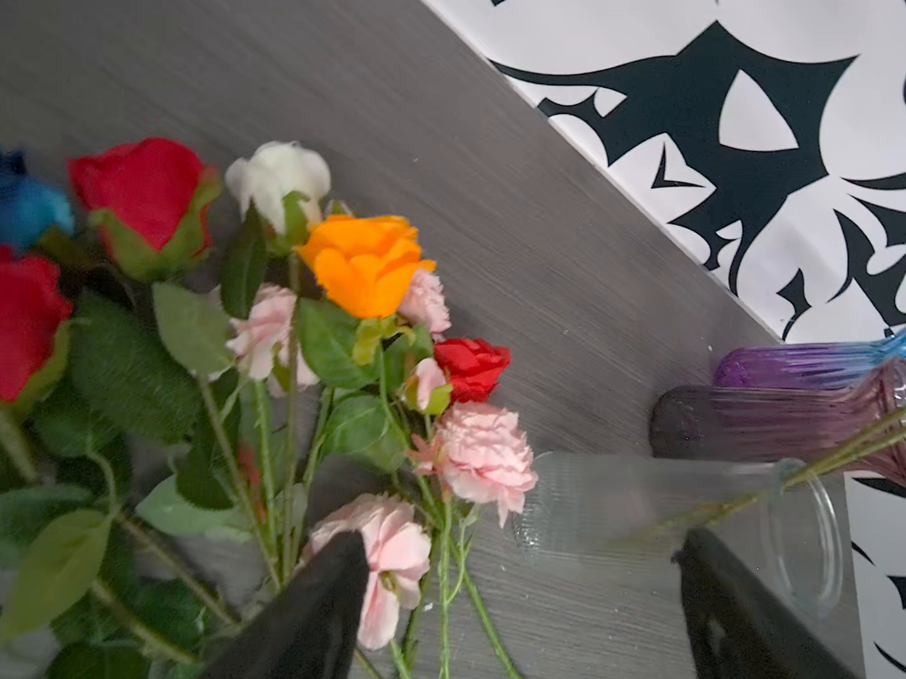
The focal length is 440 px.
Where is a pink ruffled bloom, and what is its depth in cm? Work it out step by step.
Position in the image: (478, 452)
Endpoints: (437, 423), (533, 486)
Size in pixels = sqrt((533 - 437)**2 + (486 - 423)**2) = 115 px
Real size ~ 7.1 cm
Depth = focal length * real size / size in pixels = 440 * 7.1 / 115 = 27.2 cm
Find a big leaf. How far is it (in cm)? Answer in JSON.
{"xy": [62, 562], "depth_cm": 16.1}
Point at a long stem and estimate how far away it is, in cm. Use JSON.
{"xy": [207, 393], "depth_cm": 21.6}
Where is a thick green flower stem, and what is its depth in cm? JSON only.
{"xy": [102, 592], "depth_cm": 18.4}
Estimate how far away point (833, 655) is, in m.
0.063
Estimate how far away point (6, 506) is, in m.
0.162
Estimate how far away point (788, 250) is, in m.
0.626
